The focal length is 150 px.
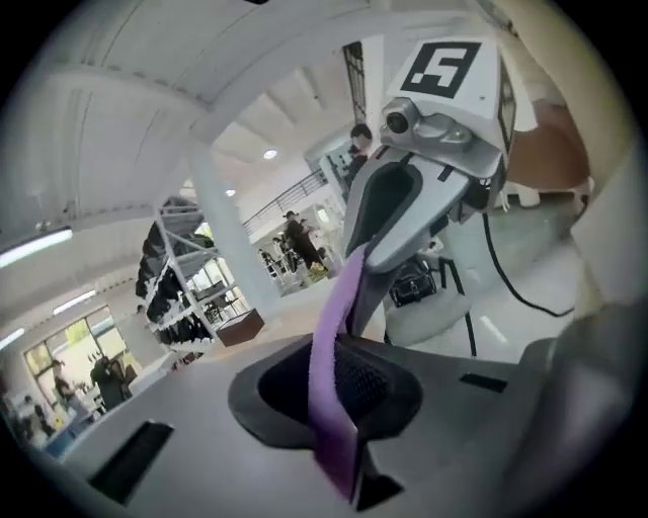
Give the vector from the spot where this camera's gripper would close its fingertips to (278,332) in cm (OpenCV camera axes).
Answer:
(-16.6, 23.0, 43.5)

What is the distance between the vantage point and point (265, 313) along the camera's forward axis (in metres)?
0.863

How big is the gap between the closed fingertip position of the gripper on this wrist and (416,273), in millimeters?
850

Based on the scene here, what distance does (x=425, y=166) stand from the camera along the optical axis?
102 millimetres

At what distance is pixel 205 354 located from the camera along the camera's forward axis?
633 millimetres

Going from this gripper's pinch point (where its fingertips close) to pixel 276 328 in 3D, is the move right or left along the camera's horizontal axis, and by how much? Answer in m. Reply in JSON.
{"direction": "left", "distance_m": 0.187}

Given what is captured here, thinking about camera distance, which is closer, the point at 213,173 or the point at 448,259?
the point at 448,259

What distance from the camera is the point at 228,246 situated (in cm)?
128.9

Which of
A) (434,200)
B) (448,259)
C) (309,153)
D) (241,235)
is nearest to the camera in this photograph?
(434,200)

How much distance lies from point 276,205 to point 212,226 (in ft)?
18.952

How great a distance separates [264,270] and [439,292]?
4.818ft

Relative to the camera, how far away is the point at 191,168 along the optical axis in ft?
3.941

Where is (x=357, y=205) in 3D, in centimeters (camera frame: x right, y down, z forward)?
(3.4, -4.8, 13.3)

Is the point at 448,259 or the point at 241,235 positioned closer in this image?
the point at 448,259

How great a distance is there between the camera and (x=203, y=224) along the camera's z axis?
1.555 metres

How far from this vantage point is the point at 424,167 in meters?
0.103

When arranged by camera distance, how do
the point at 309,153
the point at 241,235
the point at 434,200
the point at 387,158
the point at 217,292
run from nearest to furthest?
the point at 434,200 → the point at 387,158 → the point at 217,292 → the point at 241,235 → the point at 309,153

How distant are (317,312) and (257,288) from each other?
1.006m

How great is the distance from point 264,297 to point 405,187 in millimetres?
1501

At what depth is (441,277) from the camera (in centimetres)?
74.8

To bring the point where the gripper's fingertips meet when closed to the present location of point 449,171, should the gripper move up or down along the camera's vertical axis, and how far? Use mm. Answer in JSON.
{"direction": "up", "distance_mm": 124}

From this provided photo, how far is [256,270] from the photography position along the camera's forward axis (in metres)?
1.429

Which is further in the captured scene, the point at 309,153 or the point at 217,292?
the point at 309,153

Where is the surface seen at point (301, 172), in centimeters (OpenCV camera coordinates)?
(-81.8, -375.7, 612.2)

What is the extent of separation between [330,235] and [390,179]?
301.7 cm

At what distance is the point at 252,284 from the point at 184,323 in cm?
73.5

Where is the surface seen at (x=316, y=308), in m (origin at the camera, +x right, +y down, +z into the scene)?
(-0.015, 0.200, 0.604)
